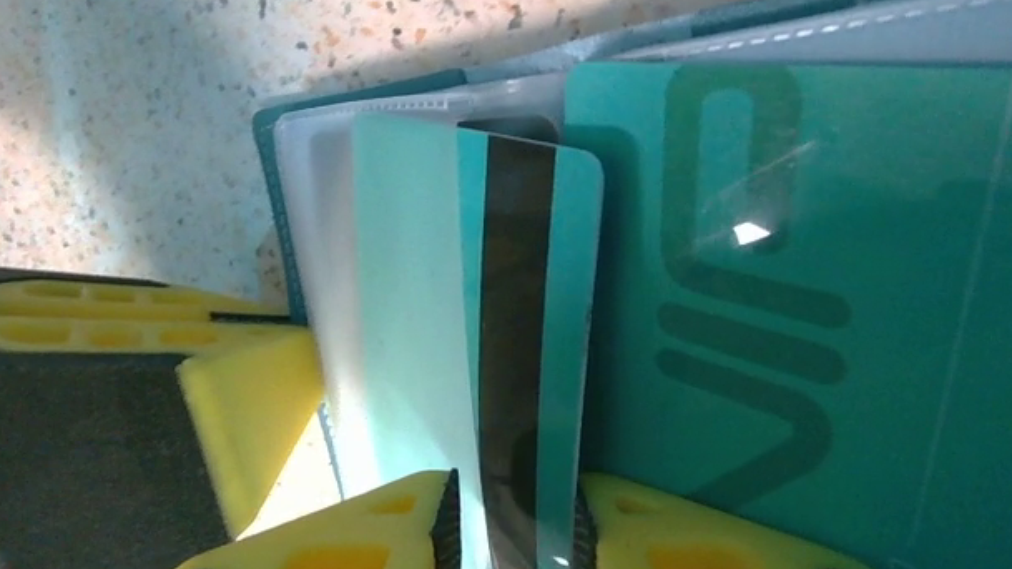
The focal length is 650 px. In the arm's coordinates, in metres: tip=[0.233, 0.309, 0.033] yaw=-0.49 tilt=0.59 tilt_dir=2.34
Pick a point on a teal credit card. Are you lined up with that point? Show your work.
Teal credit card: pixel (525, 338)
Where the gripper would land: (517, 497)
Gap right in the image ≈ 0.001 m
Gap up in the image ≈ 0.026 m
Image right, in the arm's axes = (cos(yaw), sin(yaw)) = (cos(-0.49), sin(-0.49)) = (0.882, -0.471)
Image up, in the arm's axes = (-sin(yaw), cos(yaw)) = (0.471, 0.882)
Move = gap right · image right + gap up · image up = 0.001 · (0.882, -0.471) + 0.026 · (0.471, 0.882) = (0.013, 0.022) m
Goal = tip + move = (0.233, 0.309) + (0.013, 0.022) = (0.246, 0.331) m
Length of the move = √(0.013² + 0.022²) = 0.026 m
Lined up (within 0.02 m)? 0.026 ≥ 0.02, so no
